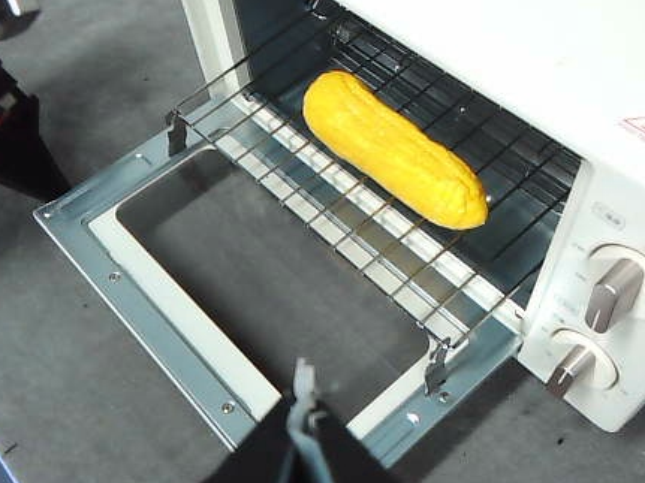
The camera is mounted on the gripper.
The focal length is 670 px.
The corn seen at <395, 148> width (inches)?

Roughly 1.5 inches.

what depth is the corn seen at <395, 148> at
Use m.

0.371 meters.

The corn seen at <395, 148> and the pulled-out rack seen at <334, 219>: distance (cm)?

Close to 9.2 centimeters.

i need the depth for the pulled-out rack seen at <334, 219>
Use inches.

The camera is 17.8 inches from the pulled-out rack seen at <334, 219>.

